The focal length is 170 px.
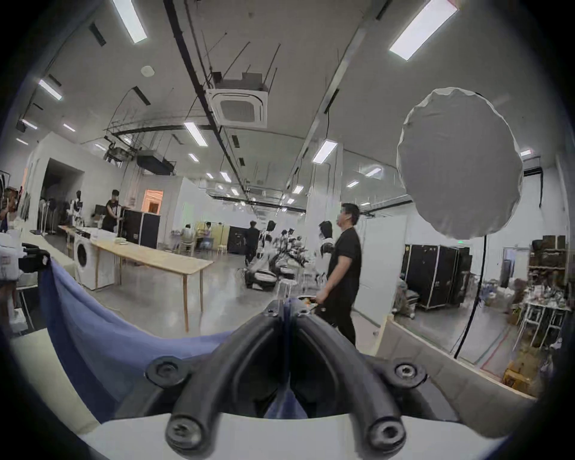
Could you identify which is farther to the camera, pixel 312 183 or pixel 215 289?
pixel 312 183

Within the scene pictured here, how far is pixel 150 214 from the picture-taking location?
3227 mm

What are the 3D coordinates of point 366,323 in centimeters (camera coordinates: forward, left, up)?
(229.8, -126.8, -151.0)

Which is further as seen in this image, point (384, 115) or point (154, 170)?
point (154, 170)

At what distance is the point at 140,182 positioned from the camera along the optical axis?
5663 millimetres

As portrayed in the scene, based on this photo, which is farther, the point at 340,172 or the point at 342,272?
the point at 340,172

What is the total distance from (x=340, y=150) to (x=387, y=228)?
4535 mm

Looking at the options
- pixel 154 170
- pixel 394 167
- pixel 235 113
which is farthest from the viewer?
pixel 394 167

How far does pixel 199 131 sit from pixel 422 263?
238.58 inches

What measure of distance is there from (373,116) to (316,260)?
14.553 ft

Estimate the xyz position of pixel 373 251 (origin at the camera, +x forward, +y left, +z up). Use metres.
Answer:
(2.715, -1.492, -0.361)

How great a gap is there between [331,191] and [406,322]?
4734mm

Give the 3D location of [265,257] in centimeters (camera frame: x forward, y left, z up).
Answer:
(363.8, 48.7, -59.2)

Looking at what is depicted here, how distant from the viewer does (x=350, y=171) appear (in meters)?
7.064

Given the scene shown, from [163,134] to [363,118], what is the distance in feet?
26.263

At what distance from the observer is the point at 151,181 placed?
5754 millimetres

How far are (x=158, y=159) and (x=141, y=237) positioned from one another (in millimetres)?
3588

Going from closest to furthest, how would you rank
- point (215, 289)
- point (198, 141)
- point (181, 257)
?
point (181, 257)
point (215, 289)
point (198, 141)

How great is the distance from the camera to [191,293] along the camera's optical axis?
2.638 metres

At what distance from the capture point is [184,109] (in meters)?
3.450

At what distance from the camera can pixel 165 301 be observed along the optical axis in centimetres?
201.9

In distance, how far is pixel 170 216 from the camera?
226.32 inches

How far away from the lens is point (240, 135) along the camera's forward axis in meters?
5.975
